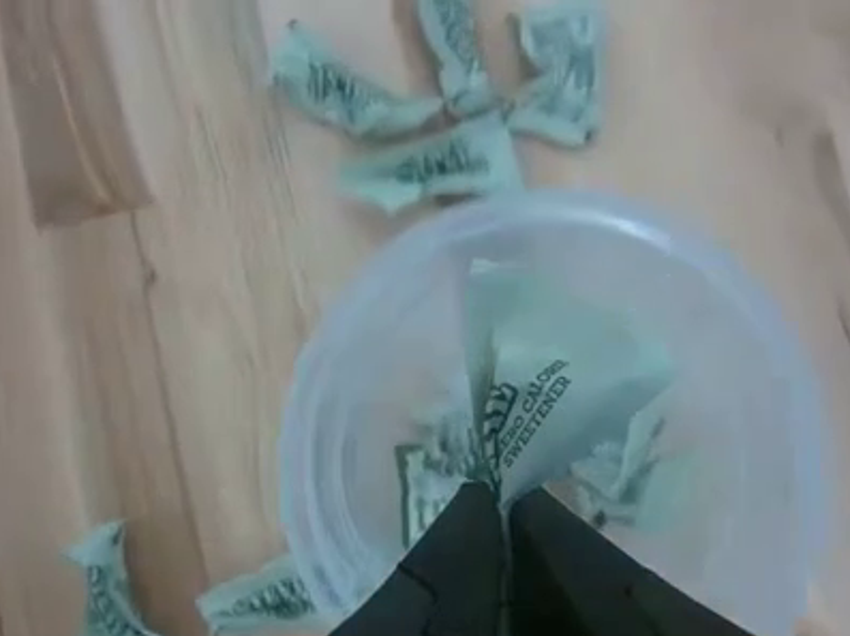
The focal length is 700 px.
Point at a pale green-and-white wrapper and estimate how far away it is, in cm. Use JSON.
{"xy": [328, 88], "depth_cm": 22.2}
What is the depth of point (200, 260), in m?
0.224
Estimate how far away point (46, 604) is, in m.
0.215
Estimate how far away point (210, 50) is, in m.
0.231
